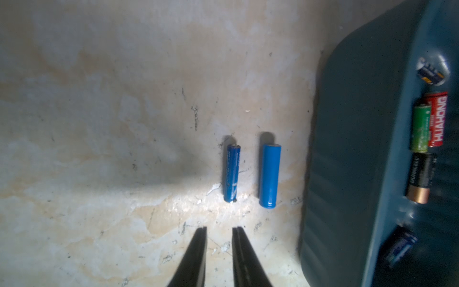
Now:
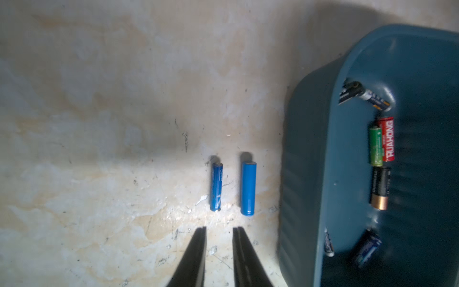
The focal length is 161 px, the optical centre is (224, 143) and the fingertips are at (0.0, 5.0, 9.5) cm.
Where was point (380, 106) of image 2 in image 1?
[432, 78]
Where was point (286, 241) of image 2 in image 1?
[312, 237]
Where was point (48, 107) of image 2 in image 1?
[21, 67]
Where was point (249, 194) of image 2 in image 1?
[271, 183]
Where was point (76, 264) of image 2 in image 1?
[66, 261]
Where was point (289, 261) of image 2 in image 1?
[316, 259]
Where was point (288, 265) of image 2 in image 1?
[313, 263]
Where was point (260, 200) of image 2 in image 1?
[281, 189]
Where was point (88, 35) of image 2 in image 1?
out of view
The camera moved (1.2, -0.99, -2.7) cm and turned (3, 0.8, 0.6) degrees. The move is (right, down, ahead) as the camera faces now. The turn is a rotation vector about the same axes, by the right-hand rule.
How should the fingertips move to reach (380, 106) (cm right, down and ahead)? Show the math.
Match in image 1: (432, 78)
Lens distortion: small
Corrected for the turn = (432, 78) rotated by (-3, -0.8, -0.6) degrees = (422, 87)
Shift in x = 422 - 380 = 42 px
Pixels from centre = 422 - 224 = 198 px
Depth = (focal length * move right - pixels from centre * move ahead) / shift = (161 * 1.2 - 198 * (-2.7)) / 42 = (193.2 - (-534.6)) / 42 = 727.8 / 42 = 17.3 cm
Right of the camera: about 16.9 cm
Down from the camera: about -3.8 cm
From the fingertips = (right, down, depth) - fingertips = (16.9, -3.8, 17.3) - (0.0, 5.0, 9.5) = (16.9, -8.8, 7.8) cm
Is that point where the fingertips would close? no
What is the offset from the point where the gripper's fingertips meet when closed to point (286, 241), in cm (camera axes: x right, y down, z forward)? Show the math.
Match in image 1: (312, 237)
Lens distortion: small
Corrected for the turn = (312, 237) rotated by (-3, -0.8, -0.6) degrees = (313, 247)
Shift in x = 313 - 286 = 27 px
Pixels from centre = 313 - 224 = 89 px
Depth = (focal length * move right - pixels from centre * move ahead) / shift = (161 * 1.2 - 89 * (-2.7)) / 27 = (193.2 - (-240.3)) / 27 = 433.5 / 27 = 16.1 cm
Right of the camera: about 6.2 cm
Down from the camera: about 9.3 cm
From the fingertips = (right, down, depth) - fingertips = (6.2, 9.3, 16.1) - (0.0, 5.0, 9.5) = (6.2, 4.3, 6.6) cm
Is that point where the fingertips would close? no
